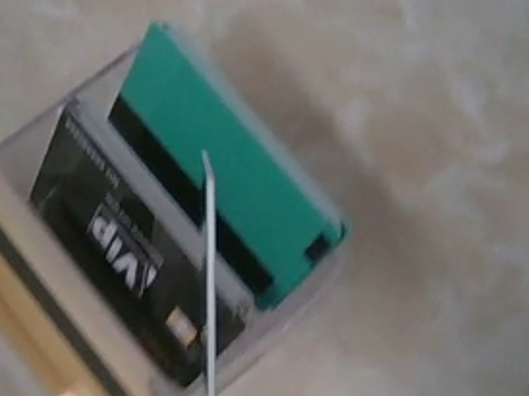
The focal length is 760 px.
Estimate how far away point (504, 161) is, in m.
0.333
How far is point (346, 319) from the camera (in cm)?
30.0
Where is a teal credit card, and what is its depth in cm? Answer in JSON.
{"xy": [178, 109], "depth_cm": 24.5}
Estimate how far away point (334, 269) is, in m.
0.306
